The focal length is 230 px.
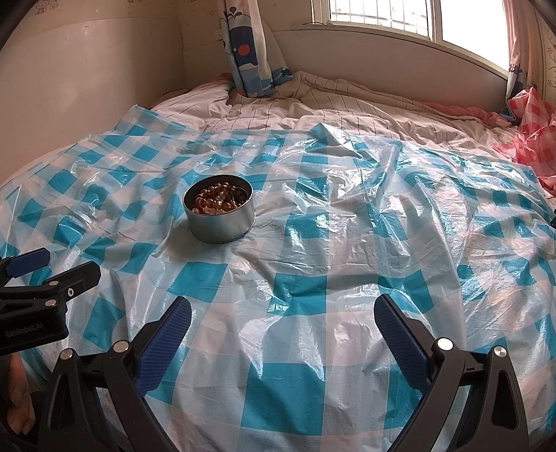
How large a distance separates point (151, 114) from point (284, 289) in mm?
700

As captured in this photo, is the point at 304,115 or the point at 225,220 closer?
the point at 225,220

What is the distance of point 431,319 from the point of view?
0.16 m

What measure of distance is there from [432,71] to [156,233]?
131.8cm

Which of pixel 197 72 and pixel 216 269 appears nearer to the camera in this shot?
pixel 216 269

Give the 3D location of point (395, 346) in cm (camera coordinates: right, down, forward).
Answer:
(5.3, 5.4, 8.2)

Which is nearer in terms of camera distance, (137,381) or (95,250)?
(137,381)

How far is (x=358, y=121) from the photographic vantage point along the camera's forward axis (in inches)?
24.67

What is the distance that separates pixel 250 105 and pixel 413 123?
25.20 inches

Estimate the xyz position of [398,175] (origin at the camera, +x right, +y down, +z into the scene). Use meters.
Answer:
(0.225, -0.096, 0.375)

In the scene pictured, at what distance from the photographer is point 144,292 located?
0.20m

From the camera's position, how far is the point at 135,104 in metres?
0.79

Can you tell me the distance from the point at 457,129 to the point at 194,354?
1132 millimetres

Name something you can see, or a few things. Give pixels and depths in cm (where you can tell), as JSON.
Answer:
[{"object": "patterned curtain", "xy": [244, 43], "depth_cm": 75.6}, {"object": "pink checked plastic sheet", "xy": [542, 137]}, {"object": "bright window", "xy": [391, 7]}]

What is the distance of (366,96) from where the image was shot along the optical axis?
860 mm

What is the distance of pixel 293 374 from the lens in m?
0.14

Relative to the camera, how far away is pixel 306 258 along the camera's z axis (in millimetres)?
256

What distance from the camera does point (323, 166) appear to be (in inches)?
17.13
